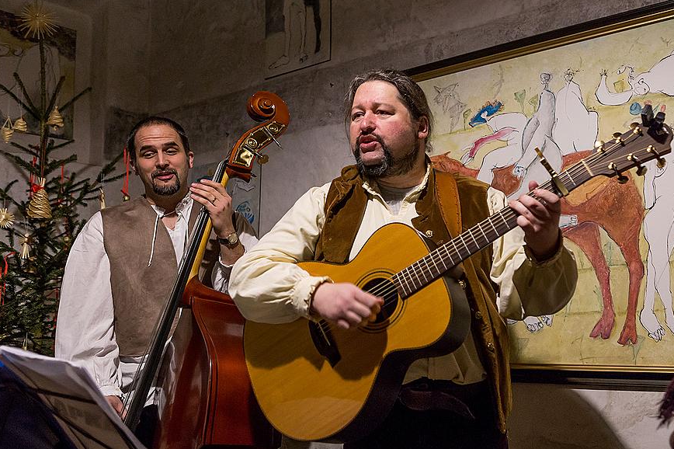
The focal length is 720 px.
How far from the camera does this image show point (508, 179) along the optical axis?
284cm

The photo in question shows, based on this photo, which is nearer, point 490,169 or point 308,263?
point 308,263

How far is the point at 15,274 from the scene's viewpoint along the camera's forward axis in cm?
396

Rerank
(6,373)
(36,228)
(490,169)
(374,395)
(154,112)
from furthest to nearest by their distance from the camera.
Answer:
(154,112) → (36,228) → (490,169) → (374,395) → (6,373)

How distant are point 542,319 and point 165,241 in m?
1.56

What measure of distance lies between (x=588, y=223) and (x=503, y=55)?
79cm

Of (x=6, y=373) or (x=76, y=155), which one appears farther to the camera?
(x=76, y=155)

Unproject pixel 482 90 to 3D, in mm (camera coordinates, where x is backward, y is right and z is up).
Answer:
(-2986, 606, 557)

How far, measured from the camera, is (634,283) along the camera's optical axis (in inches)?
98.2

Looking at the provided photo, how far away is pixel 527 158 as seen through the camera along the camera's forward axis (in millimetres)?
2798

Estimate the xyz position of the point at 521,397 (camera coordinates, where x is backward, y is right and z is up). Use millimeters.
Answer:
(-2695, 694, -650)

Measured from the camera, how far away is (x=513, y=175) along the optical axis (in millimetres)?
2829

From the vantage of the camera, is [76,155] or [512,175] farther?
[76,155]

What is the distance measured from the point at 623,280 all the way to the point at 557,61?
88cm

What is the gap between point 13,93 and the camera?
4527 mm

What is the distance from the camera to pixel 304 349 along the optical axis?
2190 mm

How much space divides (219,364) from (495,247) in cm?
97

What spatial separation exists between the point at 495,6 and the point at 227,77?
6.07 ft

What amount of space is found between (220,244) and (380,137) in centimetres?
90

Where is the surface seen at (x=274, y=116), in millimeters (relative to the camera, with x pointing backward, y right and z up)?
(-2842, -248, 427)

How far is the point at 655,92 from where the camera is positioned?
8.25 ft

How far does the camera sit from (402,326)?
1998 mm

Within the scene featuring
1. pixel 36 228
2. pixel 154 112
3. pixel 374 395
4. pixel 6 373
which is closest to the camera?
pixel 6 373
